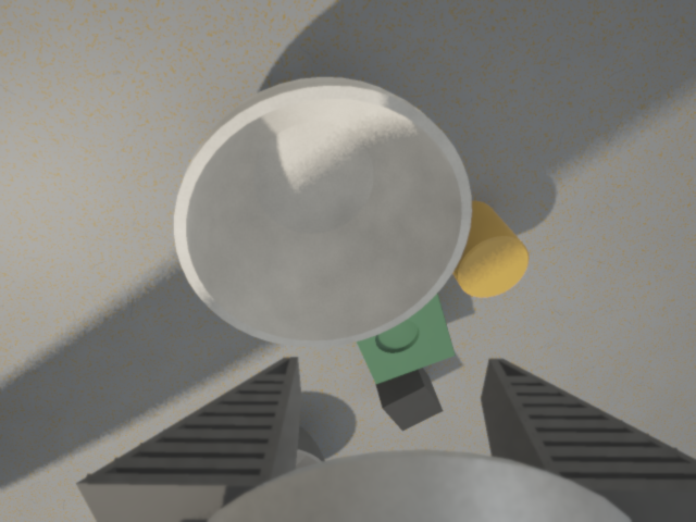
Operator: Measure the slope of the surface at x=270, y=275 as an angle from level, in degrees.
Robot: around 60 deg
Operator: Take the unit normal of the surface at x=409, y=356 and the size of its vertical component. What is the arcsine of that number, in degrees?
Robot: around 89 deg
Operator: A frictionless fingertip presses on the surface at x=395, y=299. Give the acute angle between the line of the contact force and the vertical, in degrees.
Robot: around 85 deg
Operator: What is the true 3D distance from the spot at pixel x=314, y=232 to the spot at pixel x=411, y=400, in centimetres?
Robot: around 13.0 centimetres
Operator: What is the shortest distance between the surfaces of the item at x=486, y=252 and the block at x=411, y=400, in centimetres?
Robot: around 7.8 centimetres
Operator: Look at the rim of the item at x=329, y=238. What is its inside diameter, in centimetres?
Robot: around 10.8 centimetres
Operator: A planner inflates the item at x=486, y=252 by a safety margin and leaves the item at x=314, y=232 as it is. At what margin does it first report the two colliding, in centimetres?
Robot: around 1.9 centimetres
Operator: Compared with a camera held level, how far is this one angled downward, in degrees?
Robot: around 55 deg
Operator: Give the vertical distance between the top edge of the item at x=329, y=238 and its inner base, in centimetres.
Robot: around 5.4 centimetres
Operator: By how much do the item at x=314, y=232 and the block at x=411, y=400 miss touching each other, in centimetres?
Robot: around 9.0 centimetres
